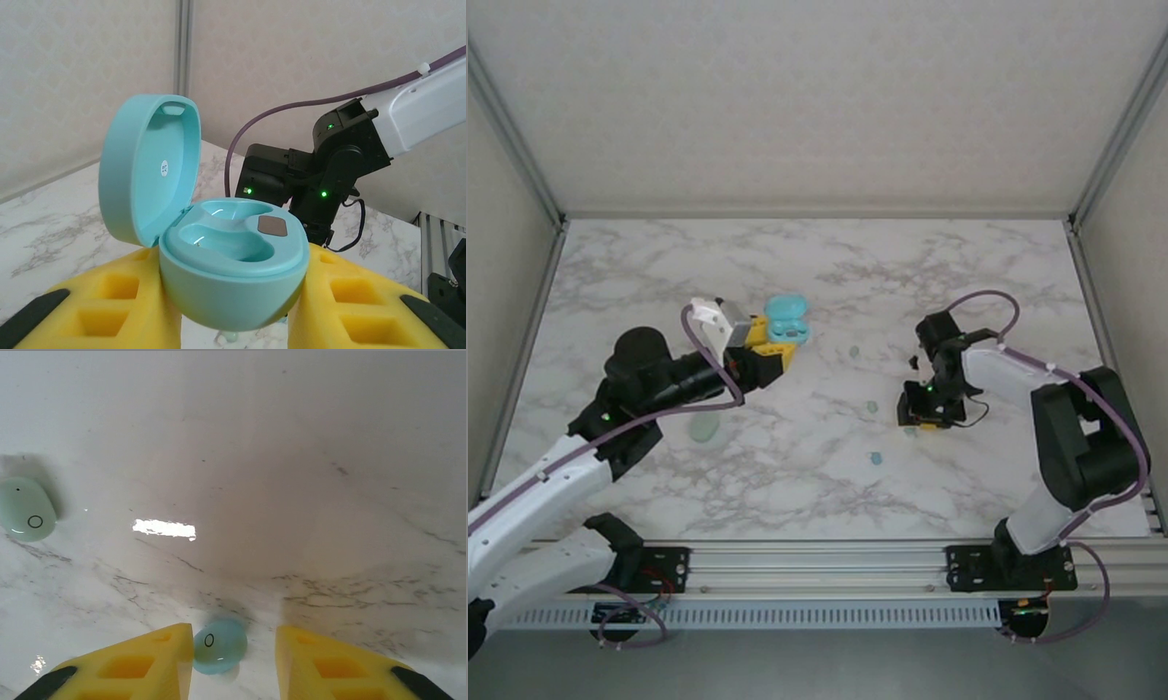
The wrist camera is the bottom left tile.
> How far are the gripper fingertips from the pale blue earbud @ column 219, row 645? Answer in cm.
About 0.6cm.
